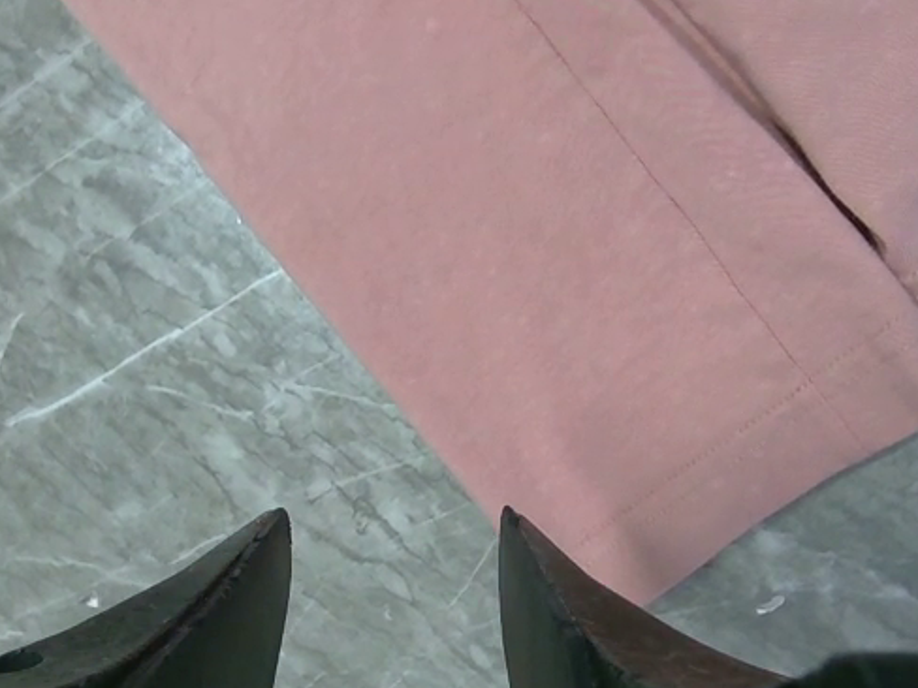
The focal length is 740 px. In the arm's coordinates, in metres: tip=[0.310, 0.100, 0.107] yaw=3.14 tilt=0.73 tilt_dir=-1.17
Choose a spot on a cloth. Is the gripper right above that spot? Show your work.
Cloth: at (572, 211)
Spot straight below the gripper: (498, 437)
Gap right in the image ≈ 0.021 m
Gap up in the image ≈ 0.068 m
Image right, in the arm's axes = (cos(yaw), sin(yaw)) = (cos(3.14), sin(3.14)) = (-1.000, 0.002)
Image up, in the arm's axes = (-sin(yaw), cos(yaw)) = (-0.002, -1.000)
Move = gap right × image right + gap up × image up = 0.021 × (-1.000, 0.002) + 0.068 × (-0.002, -1.000) = (-0.021, -0.068) m
New position = tip + move = (0.310, 0.100) + (-0.021, -0.068) = (0.289, 0.032) m
Length of the move = √((-0.021)² + (-0.068)²) = 0.071 m
Lined up (within 0.02 m)? 0.071 ≥ 0.02, so no
